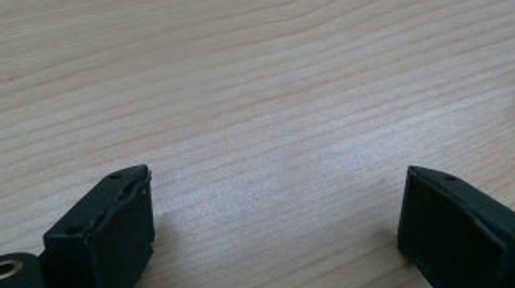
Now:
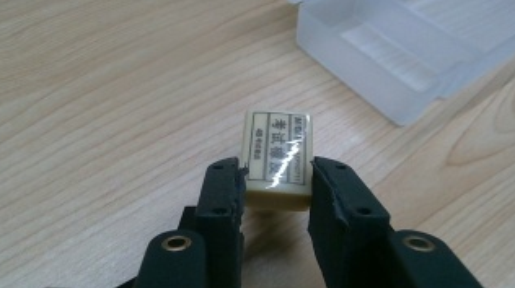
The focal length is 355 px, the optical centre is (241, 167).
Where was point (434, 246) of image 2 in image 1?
on the gripper
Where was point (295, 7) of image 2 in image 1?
out of view
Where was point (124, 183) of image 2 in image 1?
[454, 79]
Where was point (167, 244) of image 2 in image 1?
on the gripper
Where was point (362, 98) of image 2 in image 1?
out of view
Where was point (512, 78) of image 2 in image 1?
out of view
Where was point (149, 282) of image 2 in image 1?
on the gripper
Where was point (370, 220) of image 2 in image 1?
on the gripper
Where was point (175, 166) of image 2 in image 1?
[502, 74]
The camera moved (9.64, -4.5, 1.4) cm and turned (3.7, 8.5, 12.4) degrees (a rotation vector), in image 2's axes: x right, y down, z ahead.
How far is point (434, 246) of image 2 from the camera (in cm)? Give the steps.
Match in image 1: it moves with the camera, so can't triangulate
Estimated depth ≈ 6.8 cm
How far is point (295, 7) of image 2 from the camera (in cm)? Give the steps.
Match in image 1: out of view, so can't triangulate
Estimated depth ≈ 19.6 cm
